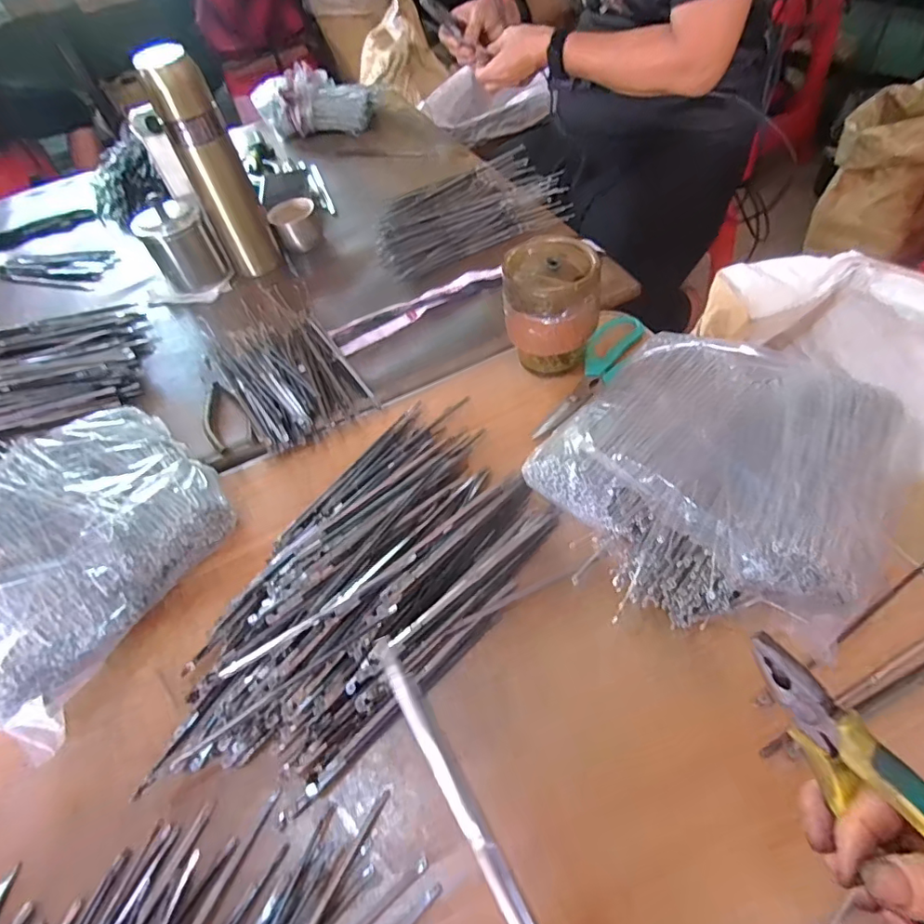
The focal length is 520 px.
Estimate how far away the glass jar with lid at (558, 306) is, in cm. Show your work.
Edges: (551, 235), (551, 377)
Physical span ≈ 13.2 cm
Span in the image = 377 - 235 = 142 px
Distance = focal length · physical span / span in the image = 520 · 13.2 / 142 = 48.3 cm
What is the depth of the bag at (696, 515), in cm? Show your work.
Edges: (526, 459), (883, 576)
Physical span ≈ 28.2 cm
Span in the image = √((883 - 526)² + (576 - 459)²) = 376 px
Distance = focal length · physical span / span in the image = 520 · 28.2 / 376 = 39.0 cm
